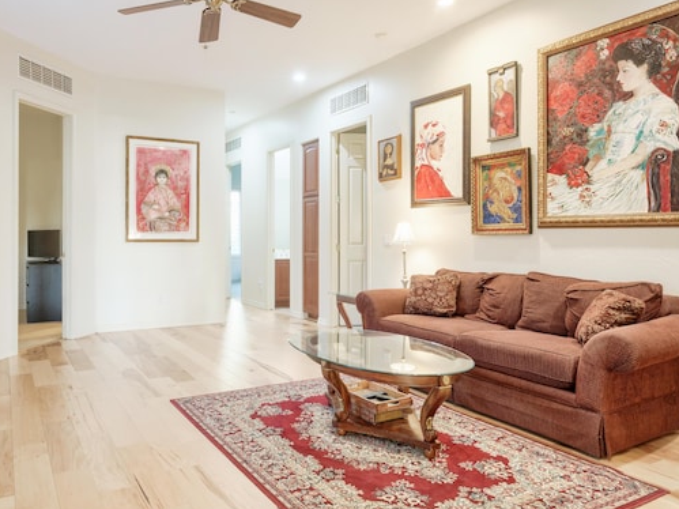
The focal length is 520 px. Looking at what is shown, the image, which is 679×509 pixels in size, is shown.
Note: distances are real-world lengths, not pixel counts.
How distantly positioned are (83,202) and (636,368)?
526 cm

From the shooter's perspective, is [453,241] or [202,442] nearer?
[202,442]

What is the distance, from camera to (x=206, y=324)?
6467 mm

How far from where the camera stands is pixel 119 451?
262 cm

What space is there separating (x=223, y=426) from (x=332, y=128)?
4.32 meters

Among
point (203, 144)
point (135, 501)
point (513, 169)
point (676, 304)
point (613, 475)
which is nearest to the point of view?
point (135, 501)

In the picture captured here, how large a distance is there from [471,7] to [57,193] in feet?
19.7

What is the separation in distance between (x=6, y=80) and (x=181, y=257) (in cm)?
267

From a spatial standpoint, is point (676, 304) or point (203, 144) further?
point (203, 144)

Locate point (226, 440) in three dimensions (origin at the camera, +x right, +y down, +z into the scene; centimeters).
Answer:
(-62, 101, 279)

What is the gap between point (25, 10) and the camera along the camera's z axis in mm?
4061

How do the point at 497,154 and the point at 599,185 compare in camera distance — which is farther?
the point at 497,154

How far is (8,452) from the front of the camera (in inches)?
99.9

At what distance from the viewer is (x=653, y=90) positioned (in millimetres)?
3377

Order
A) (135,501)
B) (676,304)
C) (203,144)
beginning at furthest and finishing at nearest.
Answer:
(203,144), (676,304), (135,501)

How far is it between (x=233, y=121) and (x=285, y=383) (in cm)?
559

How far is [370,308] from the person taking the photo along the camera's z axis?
4366mm

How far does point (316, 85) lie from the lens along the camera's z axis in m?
6.44

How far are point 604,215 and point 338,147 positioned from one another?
354 cm

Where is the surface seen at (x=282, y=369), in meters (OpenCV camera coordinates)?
(-0.49, 0.97, 4.35)

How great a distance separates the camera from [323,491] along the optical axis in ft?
7.36

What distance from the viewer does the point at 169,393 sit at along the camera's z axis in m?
3.62

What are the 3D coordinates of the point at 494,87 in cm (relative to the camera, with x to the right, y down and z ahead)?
(127, -138, 438)
